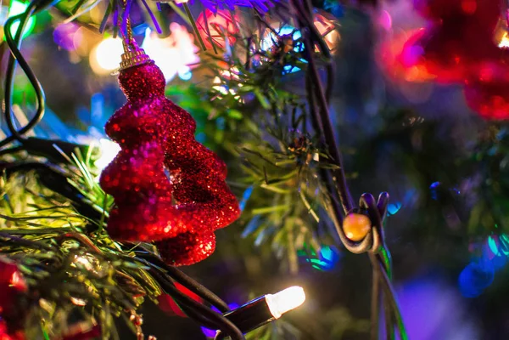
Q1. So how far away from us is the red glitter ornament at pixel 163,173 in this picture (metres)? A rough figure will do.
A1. 0.14 m

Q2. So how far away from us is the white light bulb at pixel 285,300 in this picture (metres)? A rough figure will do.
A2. 0.15 m

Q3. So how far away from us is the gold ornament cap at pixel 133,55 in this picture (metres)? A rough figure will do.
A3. 0.15 m

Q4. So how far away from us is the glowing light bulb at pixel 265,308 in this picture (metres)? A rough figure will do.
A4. 0.15 m

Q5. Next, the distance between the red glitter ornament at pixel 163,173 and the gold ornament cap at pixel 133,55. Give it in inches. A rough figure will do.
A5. 1 in

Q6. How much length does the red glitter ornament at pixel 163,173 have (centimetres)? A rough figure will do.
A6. 5 cm

